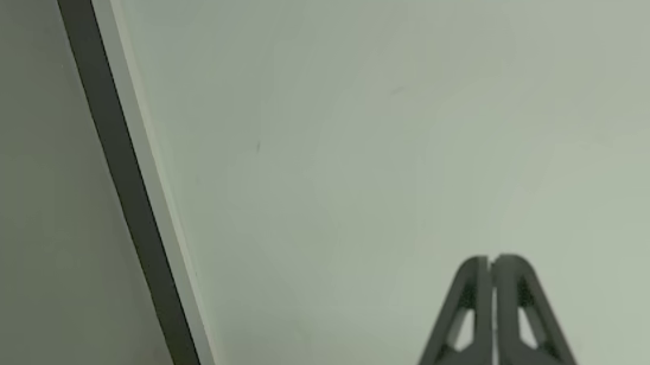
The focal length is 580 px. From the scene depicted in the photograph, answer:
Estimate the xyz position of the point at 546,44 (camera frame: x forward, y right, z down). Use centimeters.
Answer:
(59.9, 23.6, -15.2)

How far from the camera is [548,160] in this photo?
0.651 metres

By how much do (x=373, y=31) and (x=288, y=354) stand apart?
0.499m

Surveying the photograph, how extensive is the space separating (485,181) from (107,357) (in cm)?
53.3

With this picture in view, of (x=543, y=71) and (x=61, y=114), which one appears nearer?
(x=543, y=71)

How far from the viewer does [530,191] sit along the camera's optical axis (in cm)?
67.3

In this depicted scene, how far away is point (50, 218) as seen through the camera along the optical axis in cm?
73.3

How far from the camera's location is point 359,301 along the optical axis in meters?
0.813

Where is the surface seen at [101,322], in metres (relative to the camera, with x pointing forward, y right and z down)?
(0.806, -0.274, 0.180)

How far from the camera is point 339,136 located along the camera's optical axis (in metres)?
0.716

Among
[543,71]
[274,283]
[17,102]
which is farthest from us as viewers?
[274,283]

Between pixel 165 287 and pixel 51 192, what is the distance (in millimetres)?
213

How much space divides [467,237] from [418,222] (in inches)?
2.64

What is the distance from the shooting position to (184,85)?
2.441ft

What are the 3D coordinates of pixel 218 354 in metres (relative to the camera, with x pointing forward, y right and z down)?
(0.926, -0.156, 0.264)

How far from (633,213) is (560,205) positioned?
0.092m

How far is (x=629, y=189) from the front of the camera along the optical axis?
24.96 inches

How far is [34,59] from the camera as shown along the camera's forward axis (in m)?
0.714

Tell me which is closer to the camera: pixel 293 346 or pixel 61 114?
pixel 61 114

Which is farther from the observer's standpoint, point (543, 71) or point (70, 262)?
point (70, 262)

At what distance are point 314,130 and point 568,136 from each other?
0.986ft

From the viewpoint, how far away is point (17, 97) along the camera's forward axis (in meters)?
0.691

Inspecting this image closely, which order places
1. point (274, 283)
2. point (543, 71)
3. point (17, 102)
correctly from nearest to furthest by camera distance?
point (543, 71)
point (17, 102)
point (274, 283)
